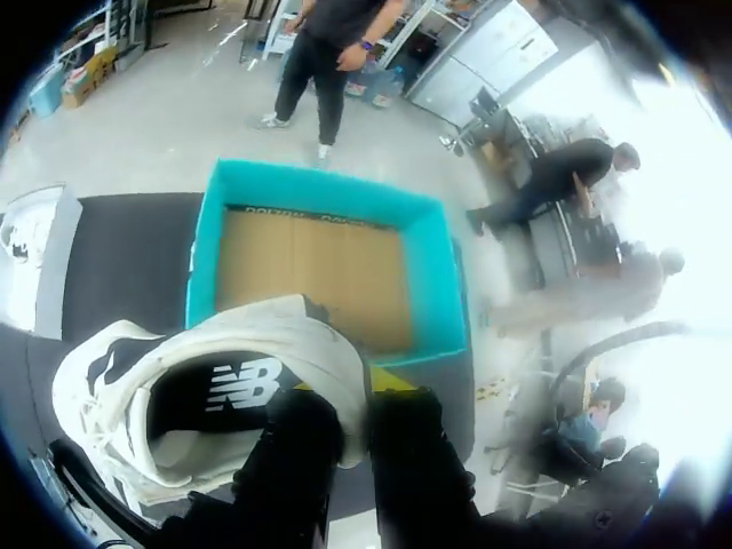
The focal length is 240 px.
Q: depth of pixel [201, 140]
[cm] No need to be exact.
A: 118 cm.
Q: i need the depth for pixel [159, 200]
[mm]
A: 348 mm.
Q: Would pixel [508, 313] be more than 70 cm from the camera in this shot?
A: Yep.
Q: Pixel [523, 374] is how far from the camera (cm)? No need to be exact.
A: 189 cm.
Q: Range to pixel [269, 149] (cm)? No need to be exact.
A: 138 cm.
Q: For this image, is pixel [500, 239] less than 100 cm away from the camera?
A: Nope.
